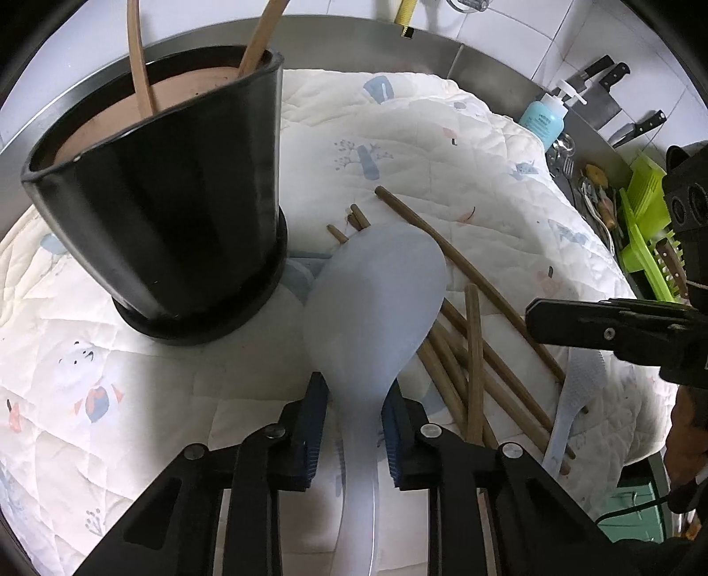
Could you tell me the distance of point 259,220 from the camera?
10.2cm

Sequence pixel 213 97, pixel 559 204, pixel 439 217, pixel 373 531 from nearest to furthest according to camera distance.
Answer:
pixel 213 97
pixel 373 531
pixel 439 217
pixel 559 204

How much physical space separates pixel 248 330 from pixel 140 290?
0.061 meters

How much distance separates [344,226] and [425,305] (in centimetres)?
8.0

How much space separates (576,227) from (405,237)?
11.71 inches

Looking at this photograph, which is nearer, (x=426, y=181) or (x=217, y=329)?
(x=217, y=329)

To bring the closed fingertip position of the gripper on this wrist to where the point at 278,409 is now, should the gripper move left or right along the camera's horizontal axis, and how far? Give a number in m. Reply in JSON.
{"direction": "left", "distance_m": 0.035}

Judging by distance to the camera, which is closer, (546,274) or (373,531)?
(373,531)

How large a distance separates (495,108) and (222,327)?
1.810 ft

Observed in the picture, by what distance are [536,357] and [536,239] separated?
4.84 inches

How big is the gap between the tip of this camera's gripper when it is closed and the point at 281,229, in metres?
0.090

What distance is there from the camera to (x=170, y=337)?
109 mm

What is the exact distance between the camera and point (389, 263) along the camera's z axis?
124 millimetres

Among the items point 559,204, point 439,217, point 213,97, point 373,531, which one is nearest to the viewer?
point 213,97

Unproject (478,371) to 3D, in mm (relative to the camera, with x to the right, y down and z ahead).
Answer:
(69, 36, 138)

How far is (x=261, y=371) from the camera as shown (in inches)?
4.88

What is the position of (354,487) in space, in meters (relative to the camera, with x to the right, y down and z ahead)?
(0.000, 0.079, 0.102)

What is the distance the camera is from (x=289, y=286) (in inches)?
5.72

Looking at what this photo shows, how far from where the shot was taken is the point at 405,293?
0.119m

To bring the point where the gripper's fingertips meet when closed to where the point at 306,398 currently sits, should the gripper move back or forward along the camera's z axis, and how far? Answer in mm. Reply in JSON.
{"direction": "back", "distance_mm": 33}

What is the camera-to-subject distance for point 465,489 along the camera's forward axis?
5.3 centimetres

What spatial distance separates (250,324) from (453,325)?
0.114m

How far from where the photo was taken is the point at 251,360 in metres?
0.125

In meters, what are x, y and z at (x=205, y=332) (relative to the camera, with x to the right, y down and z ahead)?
(-0.071, 0.012, 0.116)

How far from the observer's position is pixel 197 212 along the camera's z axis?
66mm

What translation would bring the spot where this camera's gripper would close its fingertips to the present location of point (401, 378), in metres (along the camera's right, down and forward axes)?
(0.024, 0.002, 0.006)

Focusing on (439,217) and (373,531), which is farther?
(439,217)
